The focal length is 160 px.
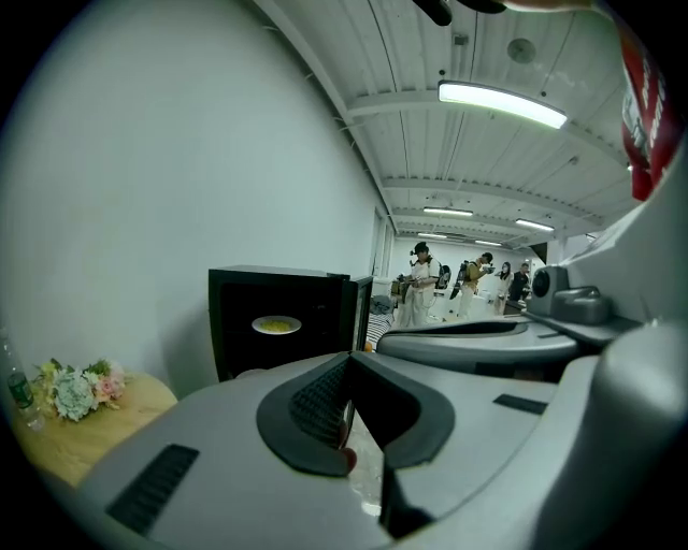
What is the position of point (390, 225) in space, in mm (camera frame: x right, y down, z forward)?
(1337, -1477, 4729)

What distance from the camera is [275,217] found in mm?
1022

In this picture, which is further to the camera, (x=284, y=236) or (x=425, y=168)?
(x=425, y=168)

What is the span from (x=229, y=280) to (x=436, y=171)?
3.360m

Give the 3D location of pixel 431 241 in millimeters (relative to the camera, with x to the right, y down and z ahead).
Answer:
(2806, -1075, 4966)

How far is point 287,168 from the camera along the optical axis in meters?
1.024

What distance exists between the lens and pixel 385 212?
434.8 cm

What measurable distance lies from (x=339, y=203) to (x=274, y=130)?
1.123 metres

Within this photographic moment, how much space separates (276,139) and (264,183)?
1.138 feet

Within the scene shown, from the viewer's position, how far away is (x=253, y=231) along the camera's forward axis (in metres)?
0.872

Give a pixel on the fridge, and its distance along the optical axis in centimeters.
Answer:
[282,323], 47.1 centimeters

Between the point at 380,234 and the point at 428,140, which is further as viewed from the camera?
the point at 380,234

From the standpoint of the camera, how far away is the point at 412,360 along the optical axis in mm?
74

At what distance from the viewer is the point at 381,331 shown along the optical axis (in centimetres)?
172.8

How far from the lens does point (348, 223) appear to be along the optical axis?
7.336 ft

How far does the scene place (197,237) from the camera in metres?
0.579

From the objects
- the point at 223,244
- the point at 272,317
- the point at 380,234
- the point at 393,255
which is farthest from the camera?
the point at 393,255

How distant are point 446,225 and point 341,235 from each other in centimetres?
409.8
